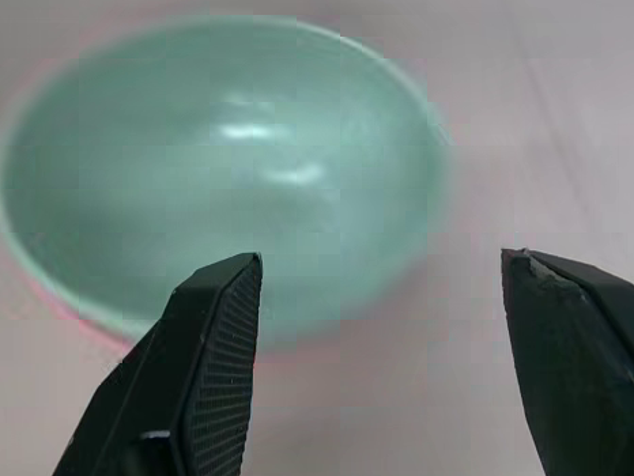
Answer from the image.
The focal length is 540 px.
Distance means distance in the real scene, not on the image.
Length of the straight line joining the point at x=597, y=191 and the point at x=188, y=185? About 25.1 centimeters apart.
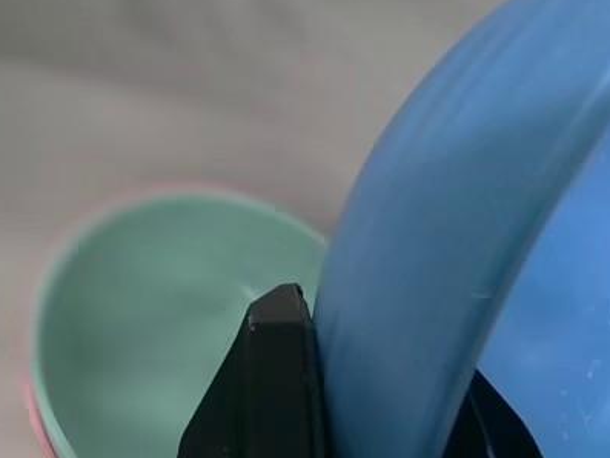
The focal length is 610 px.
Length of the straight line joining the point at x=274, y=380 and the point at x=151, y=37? About 28.3 centimeters apart.
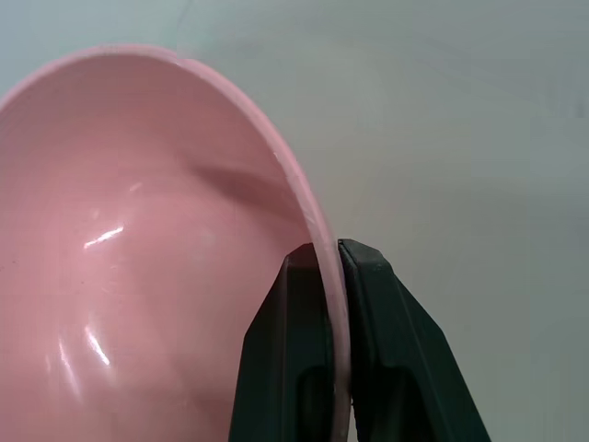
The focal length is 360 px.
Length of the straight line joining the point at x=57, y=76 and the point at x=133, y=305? About 8.6 centimeters apart.
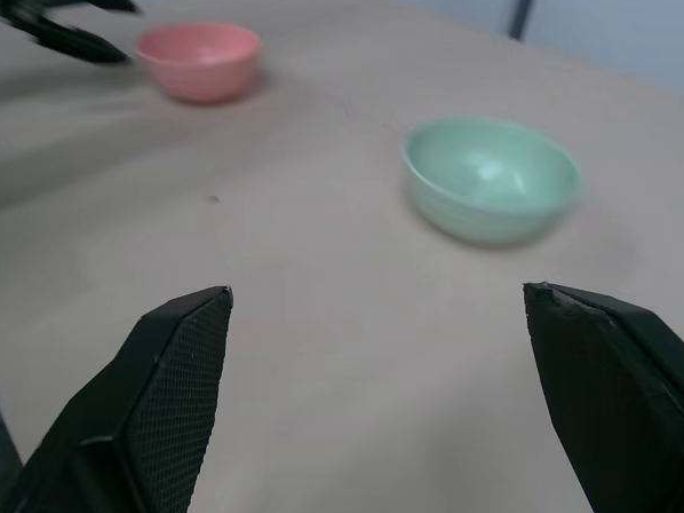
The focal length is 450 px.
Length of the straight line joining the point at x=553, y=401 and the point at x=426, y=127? About 29.9 centimeters apart.
